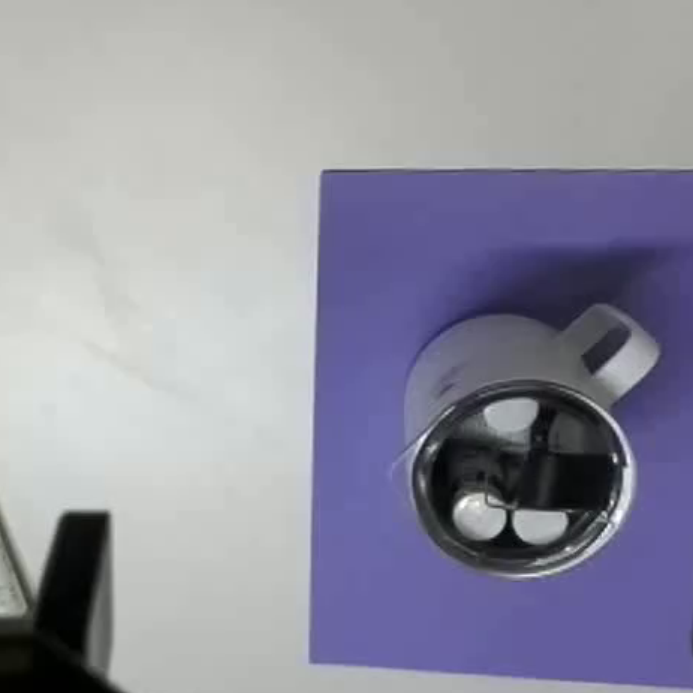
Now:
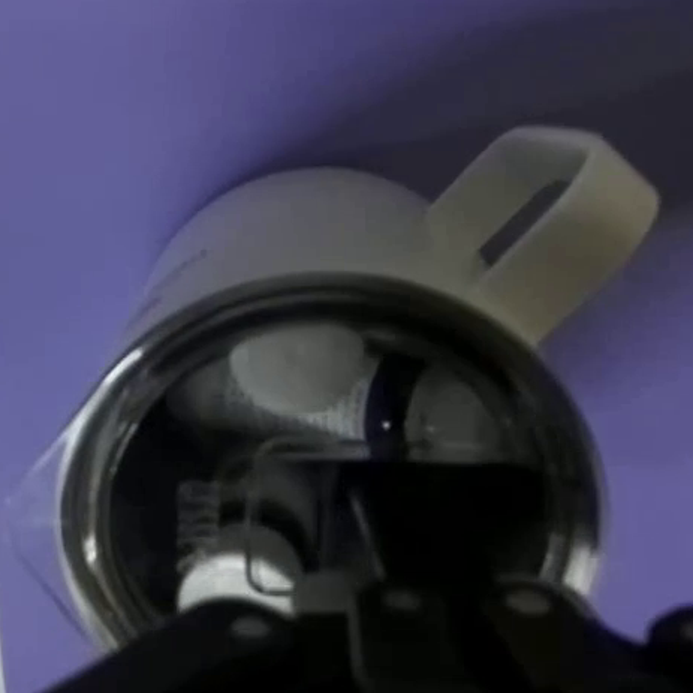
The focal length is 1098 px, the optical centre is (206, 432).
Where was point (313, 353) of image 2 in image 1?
[516, 409]
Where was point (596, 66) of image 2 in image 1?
[639, 269]
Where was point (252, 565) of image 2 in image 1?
[486, 496]
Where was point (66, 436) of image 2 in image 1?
[417, 440]
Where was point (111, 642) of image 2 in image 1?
[424, 526]
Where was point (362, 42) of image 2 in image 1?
[526, 255]
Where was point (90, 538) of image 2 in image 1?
[421, 481]
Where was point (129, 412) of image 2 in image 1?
[442, 431]
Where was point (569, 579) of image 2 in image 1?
[618, 503]
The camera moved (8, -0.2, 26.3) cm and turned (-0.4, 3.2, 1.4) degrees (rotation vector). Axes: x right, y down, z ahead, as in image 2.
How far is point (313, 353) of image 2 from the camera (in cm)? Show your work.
In image 1: (516, 409)
Lens distortion: small
With the camera's turn undone = (516, 409) rotated by (0.4, -3.2, -1.4) degrees = (450, 395)
Disparity in x = 450 − 313 = 137 px
Pixels from centre = 450 − 206 = 244 px
Depth = (focal length × move right − pixels from centre × move ahead) ÷ disparity = (1098 × 8 − 244 × 26.3) ÷ 137 = (8784 − 6417.2) ÷ 137 = 2366.8 ÷ 137 = 17.3 cm
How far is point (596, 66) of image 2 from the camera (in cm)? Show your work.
In image 1: (639, 269)
Lens distortion: small
With the camera's turn undone = (639, 269) rotated by (0.4, -3.2, -1.4) degrees = (566, 255)
Disparity in y = 255 − 66 = 189 px
Pixels from centre = 255 − 432 = -177 px
Depth = (focal length × move down − pixels from centre × move ahead) ÷ disparity = (1098 × (-0.2) − (-177) × 26.3) ÷ 189 = (-219.6 − (-4655.1)) ÷ 189 = 4435.5 ÷ 189 = 23.5 cm
